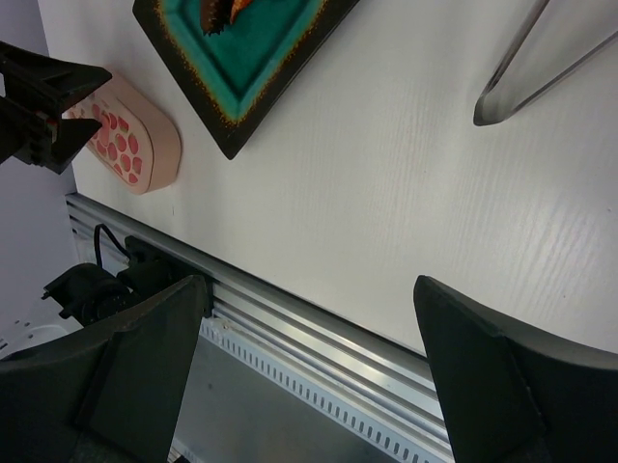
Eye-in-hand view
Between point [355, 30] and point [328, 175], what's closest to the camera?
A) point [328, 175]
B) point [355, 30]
B)

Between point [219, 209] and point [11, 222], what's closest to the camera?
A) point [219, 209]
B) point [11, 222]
A)

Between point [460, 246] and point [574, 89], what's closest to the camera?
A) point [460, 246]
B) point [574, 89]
B)

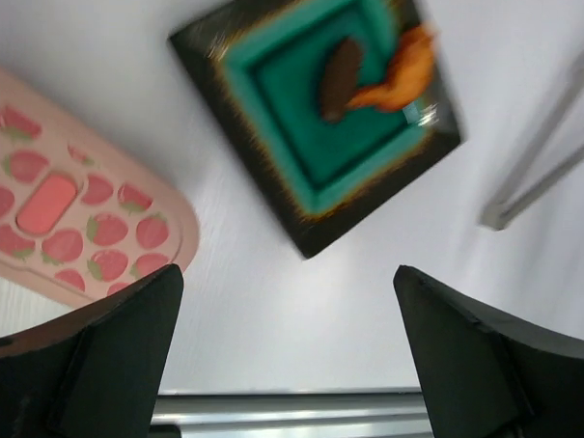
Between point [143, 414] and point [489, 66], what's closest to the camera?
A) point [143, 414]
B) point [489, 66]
A)

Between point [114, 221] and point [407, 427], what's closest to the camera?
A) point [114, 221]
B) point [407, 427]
A)

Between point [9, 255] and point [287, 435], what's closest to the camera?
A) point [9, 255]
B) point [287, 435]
A)

